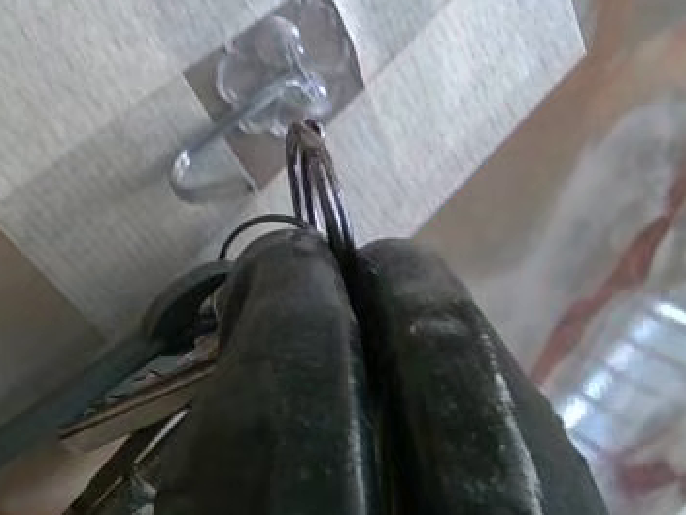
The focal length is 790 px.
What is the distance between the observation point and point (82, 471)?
0.413 ft

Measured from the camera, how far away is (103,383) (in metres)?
0.116

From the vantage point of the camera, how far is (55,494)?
0.125 m

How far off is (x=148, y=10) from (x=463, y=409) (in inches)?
2.61

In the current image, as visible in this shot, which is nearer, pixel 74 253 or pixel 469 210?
pixel 74 253

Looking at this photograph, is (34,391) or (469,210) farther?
(469,210)

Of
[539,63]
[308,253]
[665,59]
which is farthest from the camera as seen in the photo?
[665,59]

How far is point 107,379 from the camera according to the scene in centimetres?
11.6

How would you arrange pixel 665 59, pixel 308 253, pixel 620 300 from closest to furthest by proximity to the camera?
pixel 308 253 < pixel 665 59 < pixel 620 300

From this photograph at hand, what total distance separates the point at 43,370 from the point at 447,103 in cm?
8.0

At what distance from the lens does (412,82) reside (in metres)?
0.131

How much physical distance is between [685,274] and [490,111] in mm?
106

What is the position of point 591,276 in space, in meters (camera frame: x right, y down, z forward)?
(0.059, 0.004, 0.194)

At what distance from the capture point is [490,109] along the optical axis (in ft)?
0.477

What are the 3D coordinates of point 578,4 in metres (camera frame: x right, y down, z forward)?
(0.043, -0.047, 0.147)

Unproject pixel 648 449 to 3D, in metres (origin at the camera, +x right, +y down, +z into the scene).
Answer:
(0.097, 0.062, 0.264)

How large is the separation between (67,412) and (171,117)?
0.047 m

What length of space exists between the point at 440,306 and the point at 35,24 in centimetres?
5.9

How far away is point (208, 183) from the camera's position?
115 millimetres

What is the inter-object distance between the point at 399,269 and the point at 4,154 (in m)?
0.052

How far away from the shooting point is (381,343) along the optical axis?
7.6 cm

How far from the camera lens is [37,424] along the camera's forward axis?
114 millimetres
